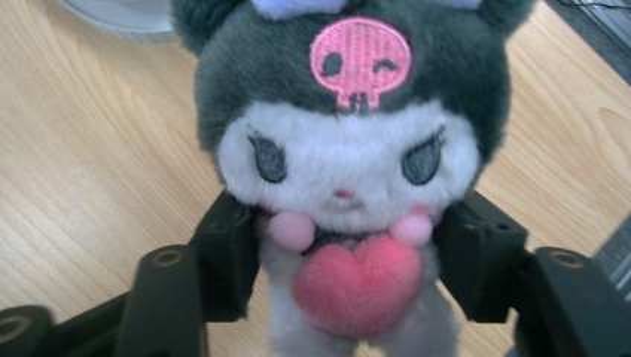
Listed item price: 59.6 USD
Could you estimate how far the plush toy @ (346,149) is from the camera?
6.8 cm
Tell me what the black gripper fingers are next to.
The black gripper fingers are on either side of the plush toy.
The spot at pixel (113,200) and the spot at pixel (447,110): which of them is farther from the lens?
The spot at pixel (113,200)
Order the spot at pixel (429,97) and the spot at pixel (43,21) by distance to the camera: which is closest?
The spot at pixel (429,97)
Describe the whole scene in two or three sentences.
A plush character with a dark hood, a white face and a pink skull emblem is held between black gripper fingers above a light wood-grain surface. It has a fuzzy pink heart at its front. Part of a round, pale object shows at the top left, and a grey area is visible at the right edge.
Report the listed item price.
The listed item price is 59.6 USD.
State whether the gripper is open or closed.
Partly open, around the toy
